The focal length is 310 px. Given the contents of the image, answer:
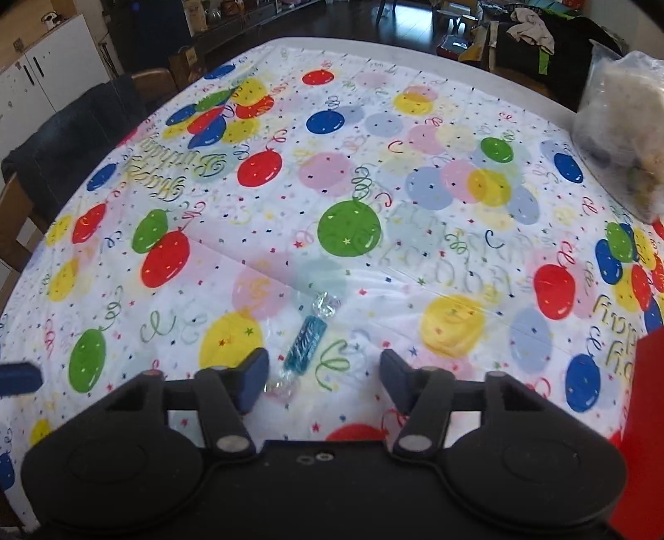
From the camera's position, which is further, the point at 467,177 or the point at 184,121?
the point at 184,121

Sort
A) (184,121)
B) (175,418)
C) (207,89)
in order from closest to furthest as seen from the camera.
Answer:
(175,418) < (184,121) < (207,89)

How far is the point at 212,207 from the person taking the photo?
240mm

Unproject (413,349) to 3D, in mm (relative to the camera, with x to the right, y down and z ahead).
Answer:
(53, 40, 180)

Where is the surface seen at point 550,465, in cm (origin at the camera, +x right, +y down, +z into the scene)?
(4.5, 3.6, 4.1)

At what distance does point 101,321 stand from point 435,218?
27.5cm

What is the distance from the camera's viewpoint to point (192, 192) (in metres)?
0.25

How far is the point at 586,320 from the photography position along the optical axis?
0.18m

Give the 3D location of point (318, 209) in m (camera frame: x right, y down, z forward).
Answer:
(-0.006, -0.056, 0.232)

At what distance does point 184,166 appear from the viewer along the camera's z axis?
26.7cm

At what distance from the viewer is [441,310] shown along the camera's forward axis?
19.0 cm

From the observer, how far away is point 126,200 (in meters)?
0.25

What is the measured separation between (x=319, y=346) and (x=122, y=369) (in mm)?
142

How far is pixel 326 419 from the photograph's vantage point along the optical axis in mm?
164

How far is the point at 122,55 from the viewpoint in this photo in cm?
130.9

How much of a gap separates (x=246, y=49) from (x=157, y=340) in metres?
2.72

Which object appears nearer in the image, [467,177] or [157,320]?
[157,320]

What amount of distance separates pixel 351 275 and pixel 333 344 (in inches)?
1.86

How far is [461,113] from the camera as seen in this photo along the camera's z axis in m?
0.29

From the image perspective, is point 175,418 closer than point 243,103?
Yes

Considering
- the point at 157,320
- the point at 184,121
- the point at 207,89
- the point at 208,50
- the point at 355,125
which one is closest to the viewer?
the point at 157,320

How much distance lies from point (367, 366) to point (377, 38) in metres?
2.92

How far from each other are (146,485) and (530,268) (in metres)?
0.25
